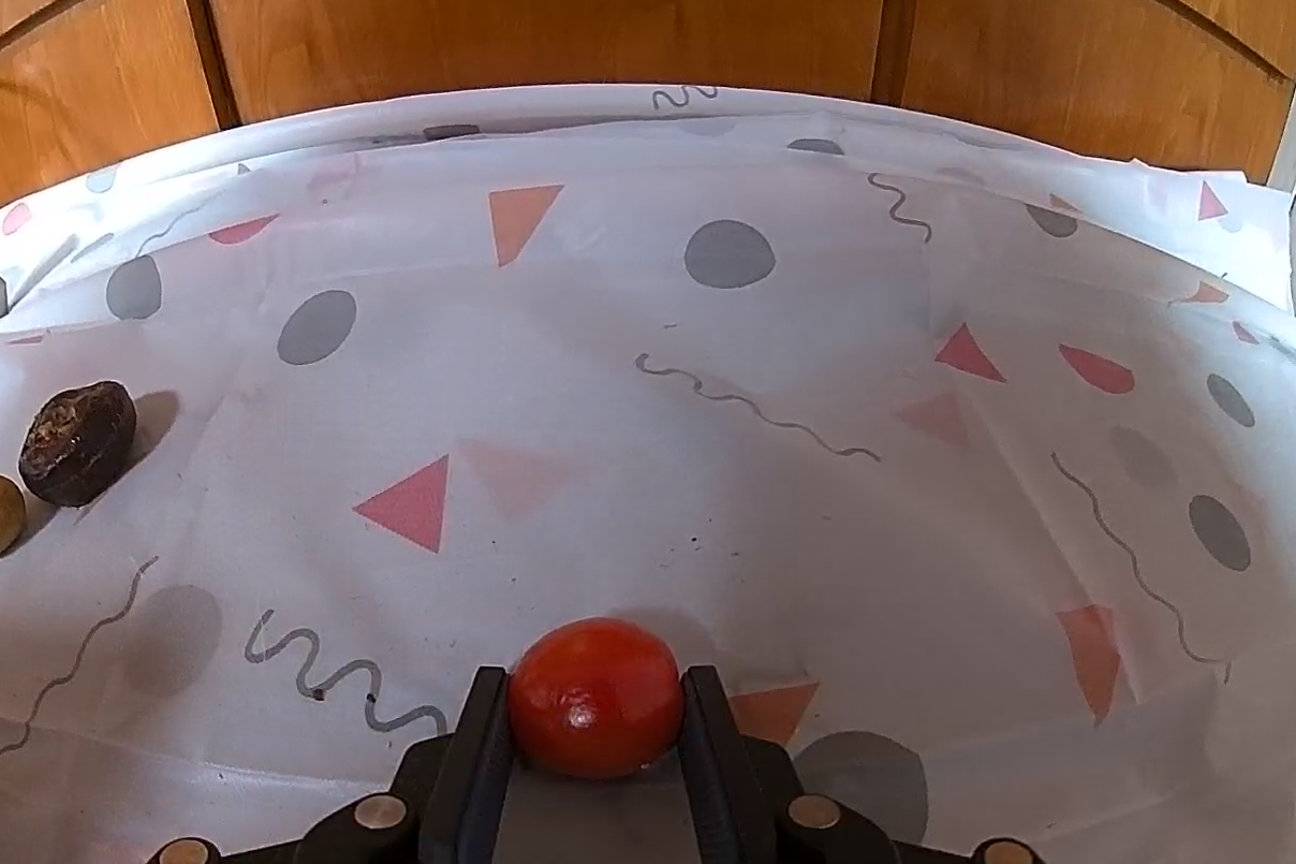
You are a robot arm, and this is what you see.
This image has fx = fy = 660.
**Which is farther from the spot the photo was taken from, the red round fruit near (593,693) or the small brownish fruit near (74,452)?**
small brownish fruit

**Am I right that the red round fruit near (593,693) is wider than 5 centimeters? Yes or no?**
no

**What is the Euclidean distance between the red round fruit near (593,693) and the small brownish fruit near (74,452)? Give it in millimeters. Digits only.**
161

